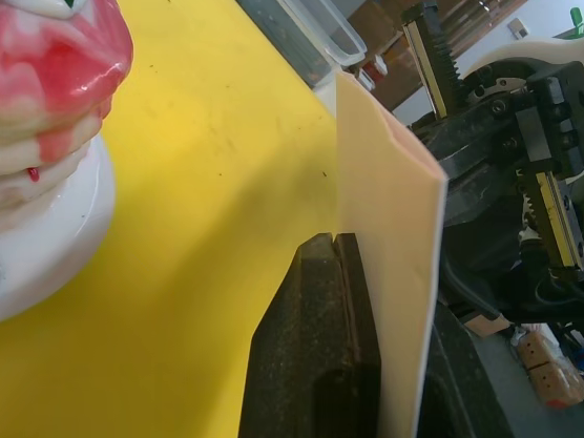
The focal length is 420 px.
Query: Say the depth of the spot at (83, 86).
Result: About 3.8 inches.
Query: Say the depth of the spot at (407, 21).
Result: About 6.1 inches.
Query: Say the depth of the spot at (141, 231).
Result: About 6.3 inches.
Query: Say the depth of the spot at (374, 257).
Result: About 2.5 inches.
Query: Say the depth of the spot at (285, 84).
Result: About 14.6 inches.
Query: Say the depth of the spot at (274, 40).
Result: About 17.2 inches.
